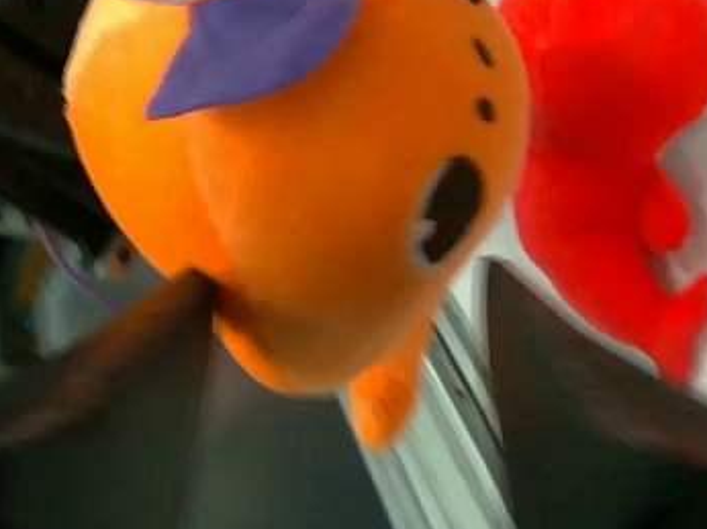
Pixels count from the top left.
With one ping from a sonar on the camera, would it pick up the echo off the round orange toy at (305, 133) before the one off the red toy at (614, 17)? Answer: Yes.
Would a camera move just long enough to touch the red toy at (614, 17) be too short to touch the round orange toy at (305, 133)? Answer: No.
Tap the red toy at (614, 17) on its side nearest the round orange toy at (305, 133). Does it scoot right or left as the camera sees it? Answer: Right.
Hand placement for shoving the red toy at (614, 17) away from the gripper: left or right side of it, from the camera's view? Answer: Left.
